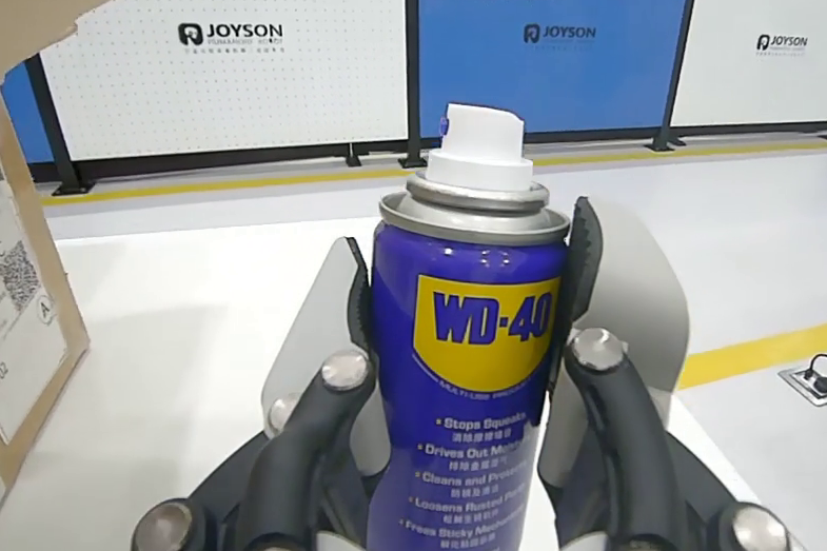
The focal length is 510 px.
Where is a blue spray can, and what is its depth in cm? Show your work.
Position in the image: (469, 247)
Endpoints: (374, 327), (550, 353)
Span in pixels = sqrt((550 - 374)^2 + (353 - 327)^2) = 178 px
Real span ≈ 3.6 cm
Depth = focal length * real span / span in pixels = 510 * 3.6 / 178 = 10.3 cm
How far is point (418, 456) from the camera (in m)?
0.102
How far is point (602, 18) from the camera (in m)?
2.506
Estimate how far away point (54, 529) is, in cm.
20.7
